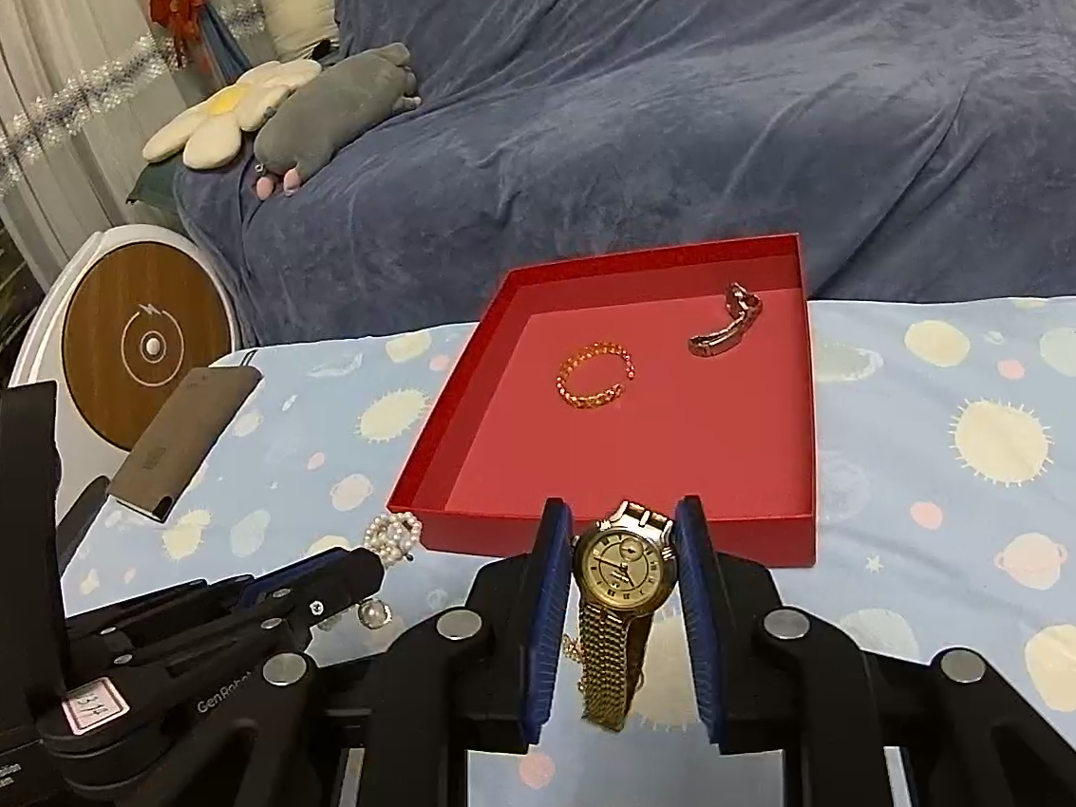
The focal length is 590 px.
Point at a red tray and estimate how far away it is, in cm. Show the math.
Position in the image: (723, 427)
Opposite edges: (438, 400), (812, 400)
Size in pixels = 812 - 438 = 374 px
True size: about 24.9 cm
Depth = focal length * true size / size in pixels = 590 * 24.9 / 374 = 39.3 cm
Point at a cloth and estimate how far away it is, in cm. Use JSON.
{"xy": [1028, 534], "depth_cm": 24.7}
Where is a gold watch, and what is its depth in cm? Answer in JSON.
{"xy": [622, 560], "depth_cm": 11.6}
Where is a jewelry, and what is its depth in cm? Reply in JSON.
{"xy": [607, 347], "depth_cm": 44.5}
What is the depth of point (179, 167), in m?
1.027
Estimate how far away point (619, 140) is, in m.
0.820
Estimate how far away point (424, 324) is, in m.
1.077
